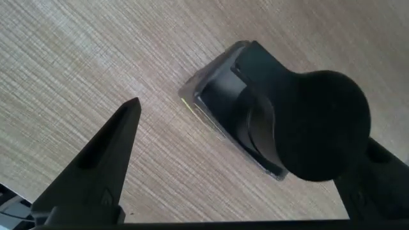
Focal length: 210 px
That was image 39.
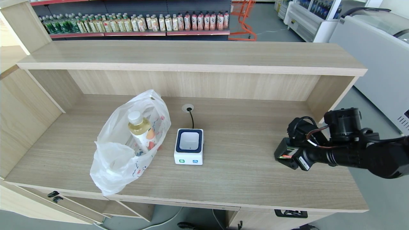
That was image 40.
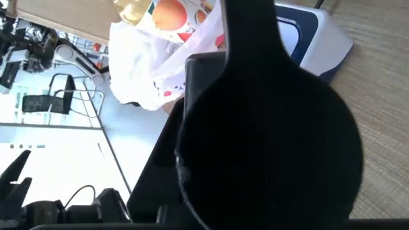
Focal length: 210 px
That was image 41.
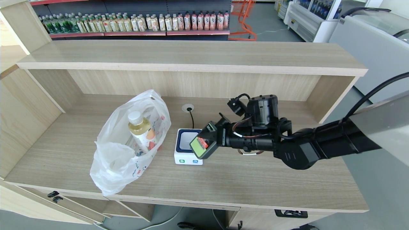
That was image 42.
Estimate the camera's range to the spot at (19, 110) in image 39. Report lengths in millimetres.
165 mm
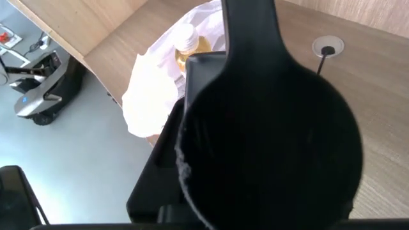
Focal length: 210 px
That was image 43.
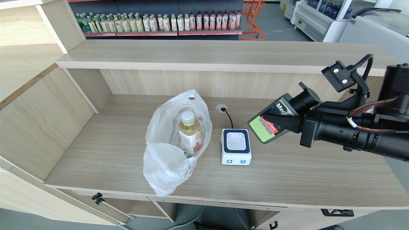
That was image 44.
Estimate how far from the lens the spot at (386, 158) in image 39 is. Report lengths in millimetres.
74 mm
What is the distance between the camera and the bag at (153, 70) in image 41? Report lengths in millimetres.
330 mm
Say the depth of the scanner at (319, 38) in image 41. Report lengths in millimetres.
165 mm
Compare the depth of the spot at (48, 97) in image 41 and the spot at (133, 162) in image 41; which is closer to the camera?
The spot at (133, 162) in image 41
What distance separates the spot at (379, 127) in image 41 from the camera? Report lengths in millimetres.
176 mm
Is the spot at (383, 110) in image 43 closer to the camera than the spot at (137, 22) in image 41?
No
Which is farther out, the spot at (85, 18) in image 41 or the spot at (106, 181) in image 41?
The spot at (106, 181) in image 41
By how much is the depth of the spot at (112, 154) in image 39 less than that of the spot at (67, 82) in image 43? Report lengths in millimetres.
1510 mm
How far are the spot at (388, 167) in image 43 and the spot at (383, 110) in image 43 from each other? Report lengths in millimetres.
103 mm
